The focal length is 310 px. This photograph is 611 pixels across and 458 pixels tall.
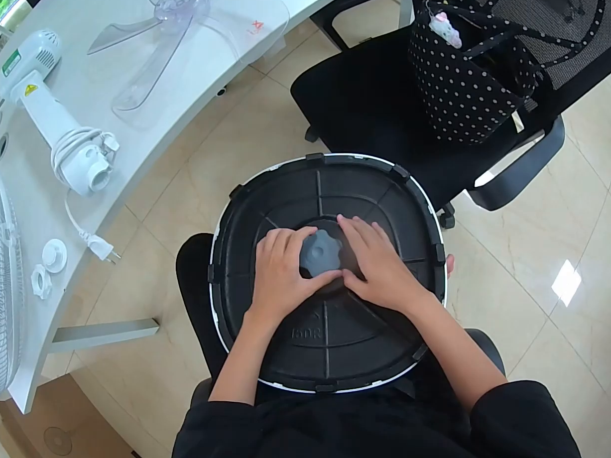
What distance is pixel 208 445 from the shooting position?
29.1 centimetres

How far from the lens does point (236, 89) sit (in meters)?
1.216

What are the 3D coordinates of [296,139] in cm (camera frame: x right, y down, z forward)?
(-3.7, -35.4, 117.3)

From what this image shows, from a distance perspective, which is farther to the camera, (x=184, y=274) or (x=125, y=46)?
(x=184, y=274)

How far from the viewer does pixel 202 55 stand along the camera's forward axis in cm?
37.2

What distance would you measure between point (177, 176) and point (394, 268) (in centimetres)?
106.5

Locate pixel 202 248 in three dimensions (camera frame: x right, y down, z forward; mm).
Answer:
(-202, 34, 574)

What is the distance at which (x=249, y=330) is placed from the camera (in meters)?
0.421

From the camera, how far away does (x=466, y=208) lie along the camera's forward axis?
42.91 inches

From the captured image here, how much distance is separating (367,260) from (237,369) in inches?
9.73

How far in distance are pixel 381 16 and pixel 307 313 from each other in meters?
1.303

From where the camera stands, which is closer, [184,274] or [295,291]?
[295,291]

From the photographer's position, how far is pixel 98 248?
0.342 meters

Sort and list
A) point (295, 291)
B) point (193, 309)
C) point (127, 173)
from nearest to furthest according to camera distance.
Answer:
point (127, 173) → point (295, 291) → point (193, 309)

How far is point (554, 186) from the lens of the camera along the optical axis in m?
1.065

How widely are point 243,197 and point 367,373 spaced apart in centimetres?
36.8

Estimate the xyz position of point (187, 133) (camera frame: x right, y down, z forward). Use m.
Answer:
(-0.509, -0.420, 1.210)

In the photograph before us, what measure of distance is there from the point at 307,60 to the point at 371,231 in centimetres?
110.2

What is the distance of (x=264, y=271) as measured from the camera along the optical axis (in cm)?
45.1

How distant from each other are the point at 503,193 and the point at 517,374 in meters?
1.083

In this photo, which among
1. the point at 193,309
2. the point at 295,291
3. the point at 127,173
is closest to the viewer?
the point at 127,173

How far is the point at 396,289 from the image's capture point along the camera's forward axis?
1.336 feet
